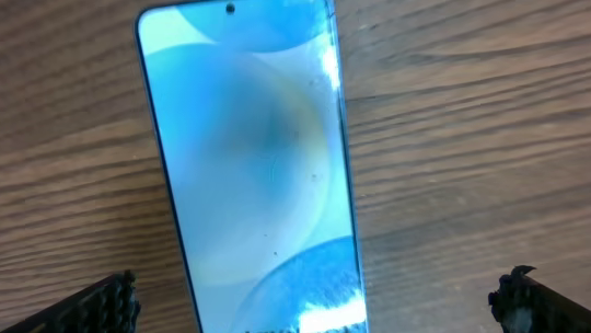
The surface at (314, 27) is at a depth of 5.3 inches.
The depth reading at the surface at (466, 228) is 6.3 inches.
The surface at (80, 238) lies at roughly 6.3 inches from the camera.
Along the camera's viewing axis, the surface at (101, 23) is 5.6 inches out.
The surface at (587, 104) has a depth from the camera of 5.9 inches.
